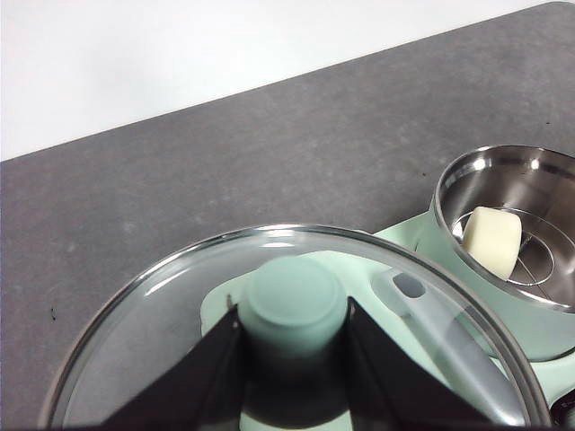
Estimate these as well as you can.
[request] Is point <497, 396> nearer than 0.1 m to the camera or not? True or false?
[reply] false
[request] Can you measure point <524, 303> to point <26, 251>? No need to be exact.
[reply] 0.49 m
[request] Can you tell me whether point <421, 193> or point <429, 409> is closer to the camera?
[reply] point <429, 409>
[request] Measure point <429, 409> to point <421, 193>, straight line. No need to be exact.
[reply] 0.47 m
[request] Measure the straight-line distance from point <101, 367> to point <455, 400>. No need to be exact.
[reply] 0.12 m
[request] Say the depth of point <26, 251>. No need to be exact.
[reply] 0.46 m
